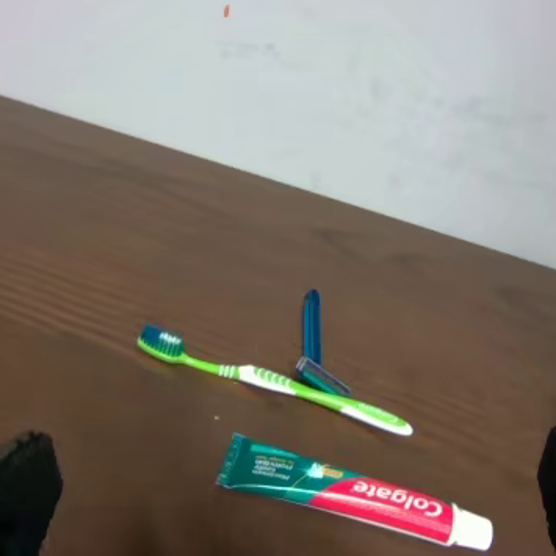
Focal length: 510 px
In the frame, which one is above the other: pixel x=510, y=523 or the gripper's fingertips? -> The gripper's fingertips appear above pixel x=510, y=523 in the frame.
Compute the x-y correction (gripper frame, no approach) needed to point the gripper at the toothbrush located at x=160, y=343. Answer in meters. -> Move 0.081 meters to the left and 0.112 meters down.
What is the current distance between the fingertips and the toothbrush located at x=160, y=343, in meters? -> About 0.247 meters straight-line.
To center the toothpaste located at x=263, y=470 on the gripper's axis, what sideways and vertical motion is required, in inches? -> To line the gripper up with the toothpaste located at x=263, y=470 in its own frame, it should move 0.5 inches to the left and 5.4 inches down.
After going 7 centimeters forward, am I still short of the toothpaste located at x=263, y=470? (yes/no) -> Yes
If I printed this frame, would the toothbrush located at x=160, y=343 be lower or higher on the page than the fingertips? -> The toothbrush located at x=160, y=343 is higher in the frame.
